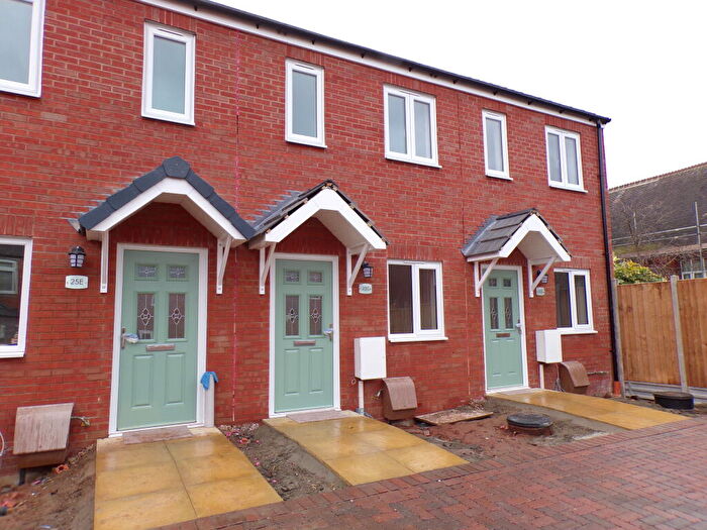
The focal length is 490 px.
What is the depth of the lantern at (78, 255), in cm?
517.7
